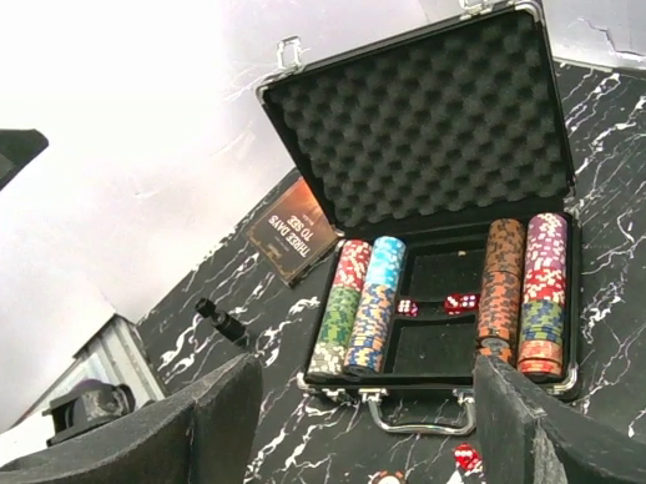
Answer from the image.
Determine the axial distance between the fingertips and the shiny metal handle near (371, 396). about 20.0 cm
